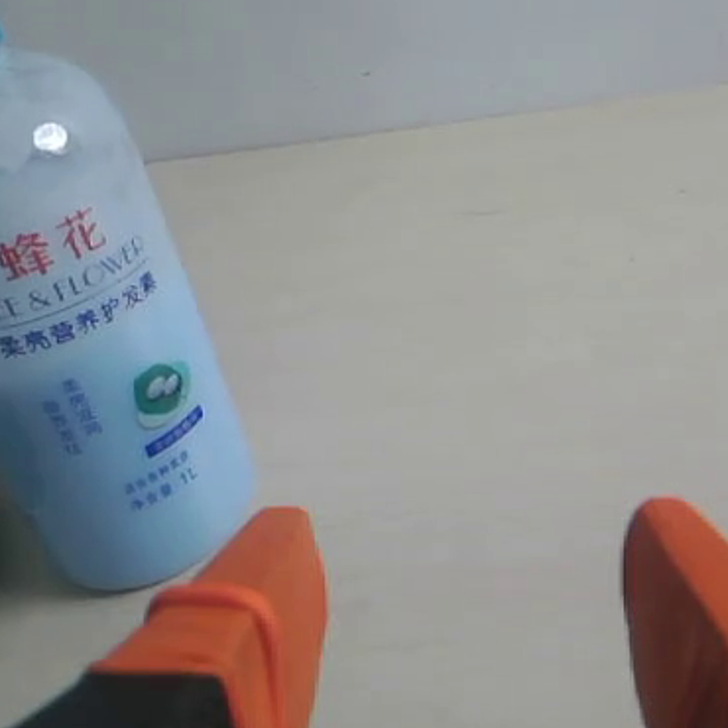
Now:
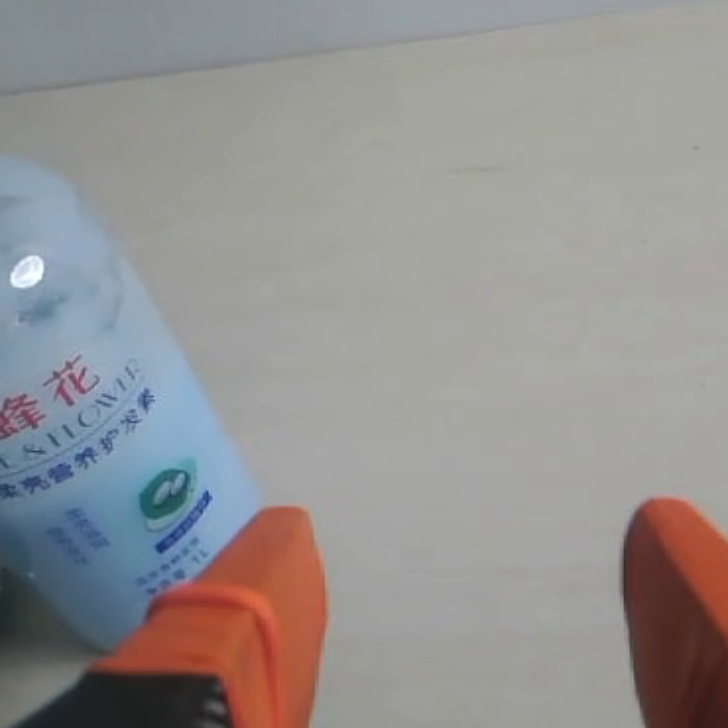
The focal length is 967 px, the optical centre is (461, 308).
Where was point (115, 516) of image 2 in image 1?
[109, 399]
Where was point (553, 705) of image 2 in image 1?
[535, 637]
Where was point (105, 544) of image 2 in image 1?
[97, 429]
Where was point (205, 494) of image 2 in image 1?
[197, 408]
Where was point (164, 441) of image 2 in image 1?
[160, 336]
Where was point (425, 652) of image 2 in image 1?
[408, 594]
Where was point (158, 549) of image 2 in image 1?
[147, 452]
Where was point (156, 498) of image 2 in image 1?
[149, 391]
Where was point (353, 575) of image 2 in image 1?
[340, 531]
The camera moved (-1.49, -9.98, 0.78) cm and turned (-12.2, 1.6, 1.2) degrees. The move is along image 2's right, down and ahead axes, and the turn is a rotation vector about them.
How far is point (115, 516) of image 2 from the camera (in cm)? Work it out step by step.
Match in image 1: (109, 399)
Lens distortion: small
Corrected for the turn = (109, 399) rotated by (12.2, -1.6, -1.2) degrees = (77, 200)
Disparity in y = 200 - 516 = -316 px
Pixels from centre = 200 - 308 = -108 px
Depth = (focal length * move down - pixels from centre * move ahead) / disparity = (967 * (-9.98) - (-108) * 0.78) / (-316) = (-9650.66 - (-84.24)) / (-316) = -9566.42 / (-316) = 30.3 cm
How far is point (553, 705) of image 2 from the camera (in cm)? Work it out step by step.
Match in image 1: (535, 637)
Lens distortion: small
Corrected for the turn = (535, 637) rotated by (12.2, -1.6, -1.2) degrees = (509, 418)
Disparity in y = 418 - 705 = -287 px
Pixels from centre = 418 - 308 = 110 px
Depth = (focal length * move down - pixels from centre * move ahead) / disparity = (967 * (-9.98) - 110 * 0.78) / (-287) = (-9650.66 - 85.8) / (-287) = -9736.46 / (-287) = 33.9 cm
